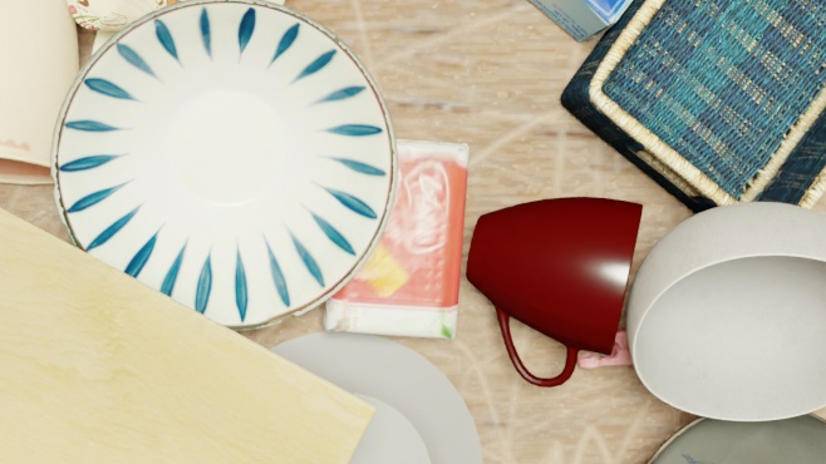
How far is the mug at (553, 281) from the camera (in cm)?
65.4
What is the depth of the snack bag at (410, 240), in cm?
66.1
